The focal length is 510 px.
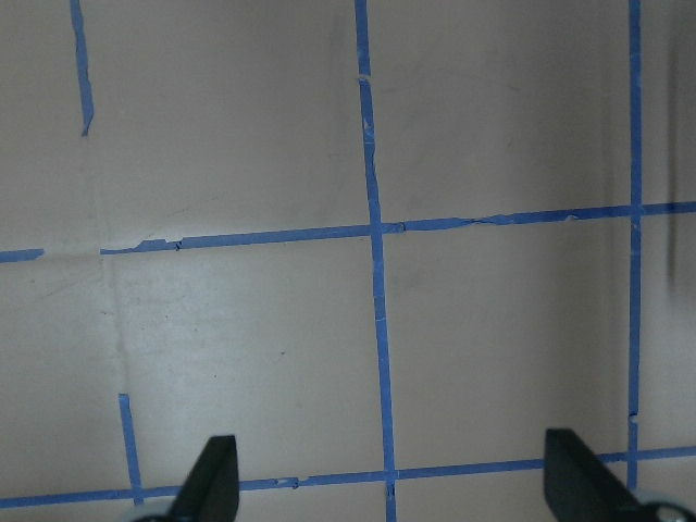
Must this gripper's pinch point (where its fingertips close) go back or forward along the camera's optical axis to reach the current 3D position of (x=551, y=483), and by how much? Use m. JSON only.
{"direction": "back", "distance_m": 0.020}

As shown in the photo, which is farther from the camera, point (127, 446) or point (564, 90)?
point (127, 446)

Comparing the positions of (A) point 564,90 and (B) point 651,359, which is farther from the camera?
(B) point 651,359

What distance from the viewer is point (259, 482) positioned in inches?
19.32

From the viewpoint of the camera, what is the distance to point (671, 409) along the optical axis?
19.23 inches

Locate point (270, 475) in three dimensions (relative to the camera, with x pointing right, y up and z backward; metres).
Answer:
(-0.078, -0.209, -0.491)

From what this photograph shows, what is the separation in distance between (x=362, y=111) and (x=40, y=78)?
0.281 m

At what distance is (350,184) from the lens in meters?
0.453

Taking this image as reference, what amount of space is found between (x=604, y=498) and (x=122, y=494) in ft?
1.650

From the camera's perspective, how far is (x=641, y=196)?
45.9 centimetres

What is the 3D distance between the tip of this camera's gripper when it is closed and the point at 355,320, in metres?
0.311

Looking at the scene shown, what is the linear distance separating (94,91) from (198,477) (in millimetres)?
419

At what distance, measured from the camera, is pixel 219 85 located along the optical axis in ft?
1.442

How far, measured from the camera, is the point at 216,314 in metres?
0.468

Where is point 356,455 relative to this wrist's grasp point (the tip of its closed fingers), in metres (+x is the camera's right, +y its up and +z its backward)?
(-0.006, -0.130, -0.329)

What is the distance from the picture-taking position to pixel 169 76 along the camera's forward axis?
43.8 cm

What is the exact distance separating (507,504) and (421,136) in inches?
14.42

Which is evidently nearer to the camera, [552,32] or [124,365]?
[552,32]

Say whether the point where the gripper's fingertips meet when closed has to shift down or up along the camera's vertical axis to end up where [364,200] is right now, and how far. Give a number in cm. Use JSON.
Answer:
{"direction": "up", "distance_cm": 11.2}

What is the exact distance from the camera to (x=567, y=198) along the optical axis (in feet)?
1.504

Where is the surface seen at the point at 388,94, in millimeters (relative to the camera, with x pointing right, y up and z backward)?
(34, 146, -443)

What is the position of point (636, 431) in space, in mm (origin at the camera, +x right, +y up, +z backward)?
(279, -166, -491)

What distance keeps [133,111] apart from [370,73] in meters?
0.210

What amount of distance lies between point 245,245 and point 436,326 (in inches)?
7.57

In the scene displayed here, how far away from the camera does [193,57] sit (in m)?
0.436
